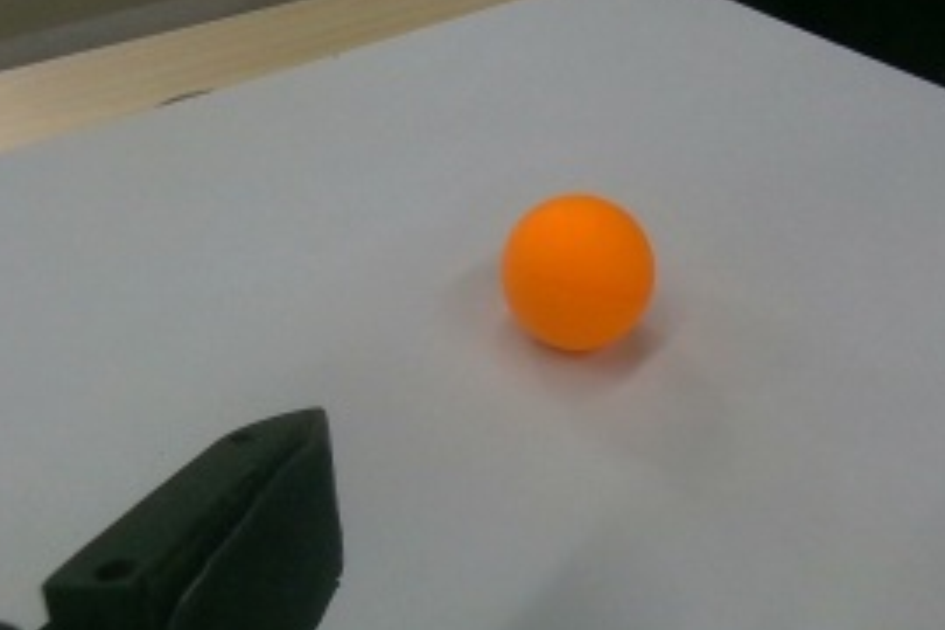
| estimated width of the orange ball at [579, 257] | 4 cm |
